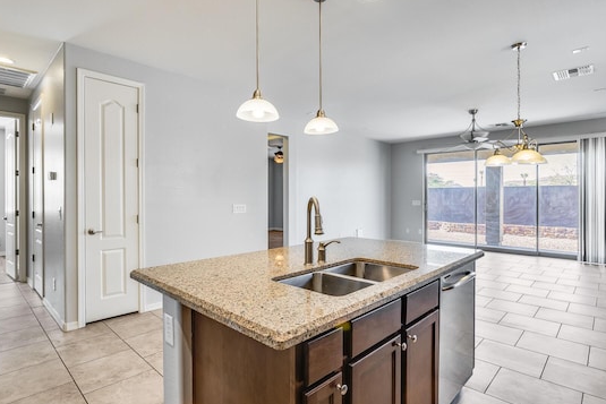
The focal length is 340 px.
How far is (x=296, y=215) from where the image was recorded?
6.04m

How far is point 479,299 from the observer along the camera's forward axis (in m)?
4.26

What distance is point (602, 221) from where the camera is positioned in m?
6.25

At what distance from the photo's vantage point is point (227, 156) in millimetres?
4327

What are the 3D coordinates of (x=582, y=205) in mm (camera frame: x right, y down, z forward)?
(5202, 62, 6435)

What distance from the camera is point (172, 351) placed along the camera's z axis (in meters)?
1.52

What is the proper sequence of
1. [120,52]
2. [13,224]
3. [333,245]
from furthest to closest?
1. [13,224]
2. [120,52]
3. [333,245]

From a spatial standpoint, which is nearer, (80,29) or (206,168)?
(80,29)

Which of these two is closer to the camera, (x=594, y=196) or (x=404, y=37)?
(x=404, y=37)

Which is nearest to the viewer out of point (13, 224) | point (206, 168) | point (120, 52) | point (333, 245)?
point (333, 245)

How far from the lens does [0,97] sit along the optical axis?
178 inches

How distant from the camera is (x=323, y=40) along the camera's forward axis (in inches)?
120

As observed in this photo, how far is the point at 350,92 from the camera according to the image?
4.62m

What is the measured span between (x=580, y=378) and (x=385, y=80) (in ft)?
11.1

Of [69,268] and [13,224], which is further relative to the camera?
[13,224]

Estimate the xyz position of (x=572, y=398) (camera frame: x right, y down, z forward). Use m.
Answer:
(1.73, 1.27, 2.23)

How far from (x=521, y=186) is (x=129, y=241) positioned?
24.6ft

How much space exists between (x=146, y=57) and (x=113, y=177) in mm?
1277

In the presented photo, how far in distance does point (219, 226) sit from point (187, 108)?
150 centimetres

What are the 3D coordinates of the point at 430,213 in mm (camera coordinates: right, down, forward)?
(3176, 281, 8479)

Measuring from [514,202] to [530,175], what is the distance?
0.61m

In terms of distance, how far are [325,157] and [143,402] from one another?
5.32 meters

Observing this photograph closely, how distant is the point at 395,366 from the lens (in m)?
1.51
